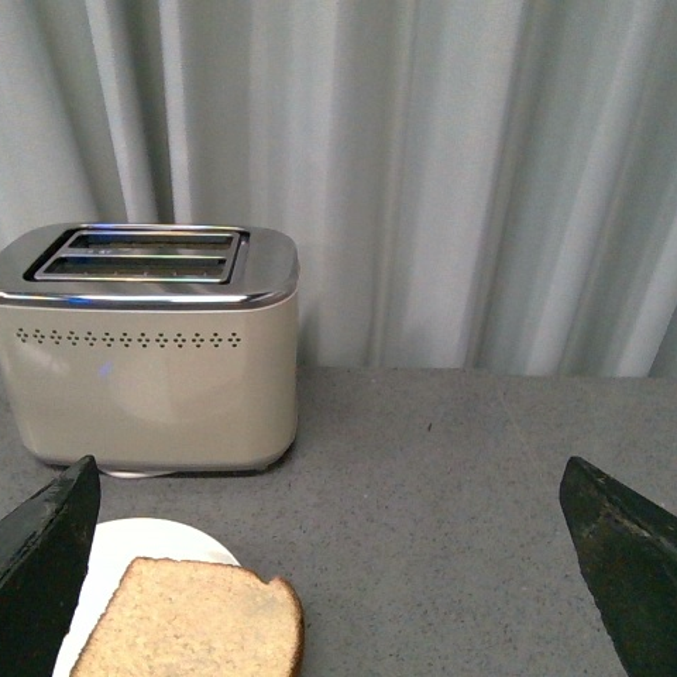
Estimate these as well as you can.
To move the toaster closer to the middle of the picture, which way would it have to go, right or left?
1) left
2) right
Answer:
2) right
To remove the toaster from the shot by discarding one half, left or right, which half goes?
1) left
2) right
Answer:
1) left
